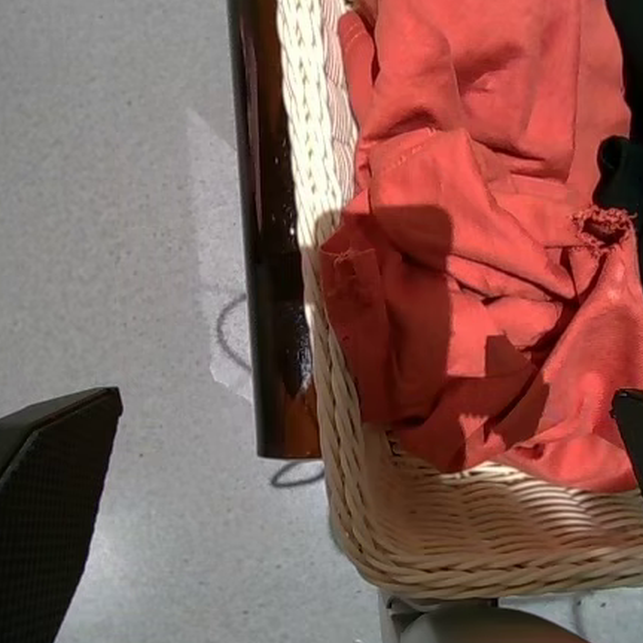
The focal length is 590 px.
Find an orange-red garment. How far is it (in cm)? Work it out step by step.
Pixel: (485, 301)
Edges: (328, 240), (634, 240)
Size in the image = 634 - 328 = 306 px
Physical size ~ 11.7 cm
Distance = focal length * physical size / size in the image = 590 * 11.7 / 306 = 22.6 cm
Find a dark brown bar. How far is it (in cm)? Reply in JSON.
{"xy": [286, 424], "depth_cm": 27.2}
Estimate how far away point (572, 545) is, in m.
0.24
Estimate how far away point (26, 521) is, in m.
0.08
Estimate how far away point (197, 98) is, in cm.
58.6
